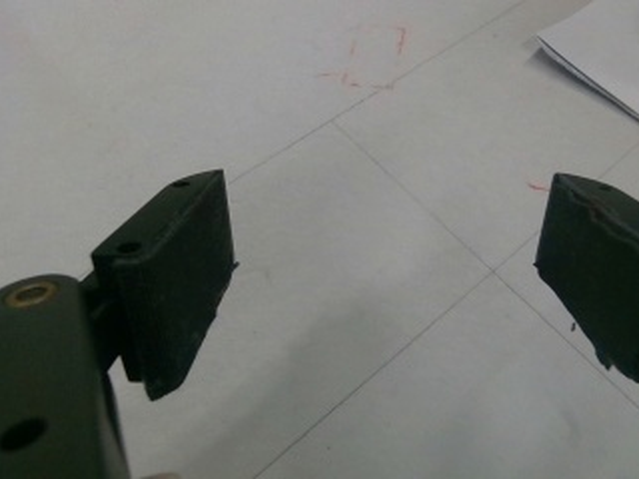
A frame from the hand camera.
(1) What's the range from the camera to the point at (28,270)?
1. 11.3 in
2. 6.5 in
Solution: 2
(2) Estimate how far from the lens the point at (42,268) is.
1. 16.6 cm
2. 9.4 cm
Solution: 1
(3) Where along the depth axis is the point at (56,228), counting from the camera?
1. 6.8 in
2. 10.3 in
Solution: 1
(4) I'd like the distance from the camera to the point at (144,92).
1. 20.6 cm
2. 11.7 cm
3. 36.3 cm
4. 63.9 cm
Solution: 1
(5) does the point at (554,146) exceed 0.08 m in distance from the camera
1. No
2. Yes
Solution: 2
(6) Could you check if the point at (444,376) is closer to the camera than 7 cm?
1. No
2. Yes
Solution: 1
